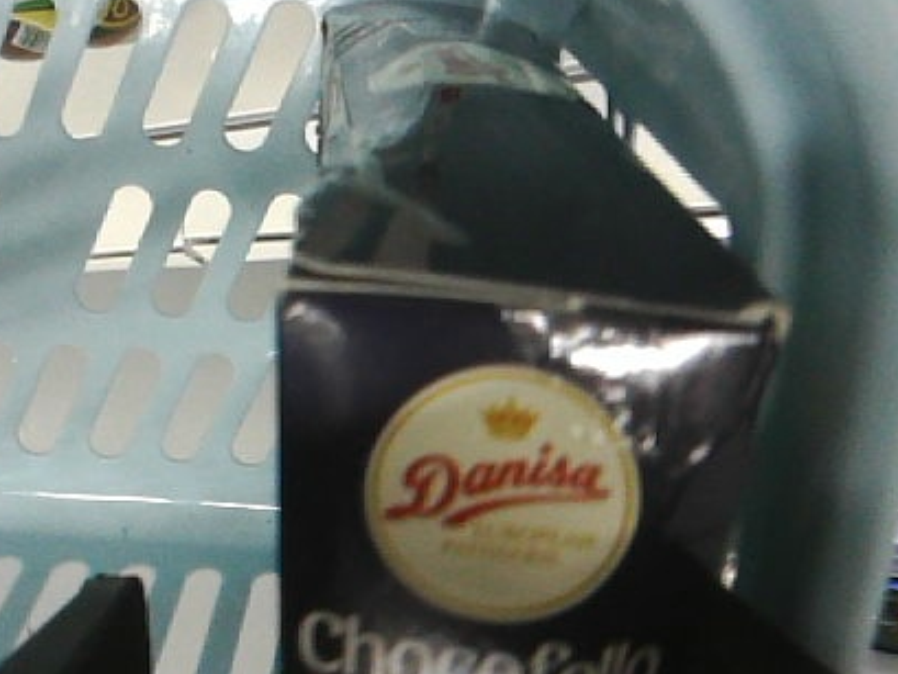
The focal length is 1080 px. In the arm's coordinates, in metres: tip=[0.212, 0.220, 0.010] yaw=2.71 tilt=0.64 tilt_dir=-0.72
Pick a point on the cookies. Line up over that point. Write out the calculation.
Cookies: at (499, 615)
Going straight down, the gripper lands at: (393, 660)
Gap right in the image ≈ 0.022 m
Gap up in the image ≈ 0.017 m
Image right, in the arm's axes = (cos(yaw), sin(yaw)) = (cos(2.71), sin(2.71)) = (-0.908, 0.418)
Image up, in the arm's axes = (-sin(yaw), cos(yaw)) = (-0.418, -0.908)
Move = gap right × image right + gap up × image up = 0.022 × (-0.908, 0.418) + 0.017 × (-0.418, -0.908) = (-0.027, -0.006) m
Goal = tip + move = (0.212, 0.220) + (-0.027, -0.006) = (0.185, 0.214) m
Length of the move = √((-0.027)² + (-0.006)²) = 0.028 m
Lined up before the move (within 0.02 m)? 0.028 ≥ 0.02, so no
